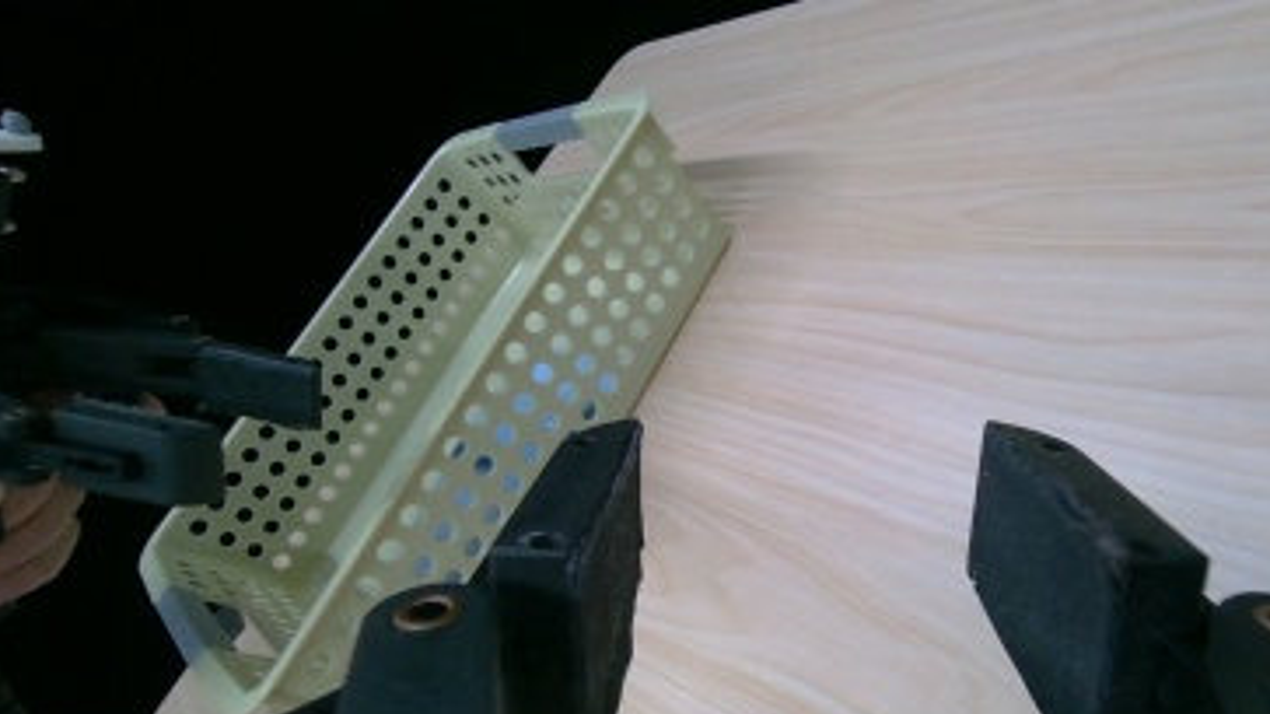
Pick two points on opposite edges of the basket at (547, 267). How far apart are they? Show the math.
Real size ≈ 28.3 cm
Opposite edges: (216, 705), (652, 123)
Size in pixels = sqrt((652 - 216)^2 + (705 - 123)^2) = 727 px
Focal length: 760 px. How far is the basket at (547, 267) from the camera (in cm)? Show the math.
Depth = focal length * real size / size in pixels = 760 * 28.3 / 727 = 29.6 cm
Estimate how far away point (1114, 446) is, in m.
0.222
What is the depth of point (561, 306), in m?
0.319
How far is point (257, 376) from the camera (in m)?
0.259
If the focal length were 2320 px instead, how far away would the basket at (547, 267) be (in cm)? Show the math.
Depth = focal length * real size / size in pixels = 2320 * 28.3 / 727 = 90.3 cm
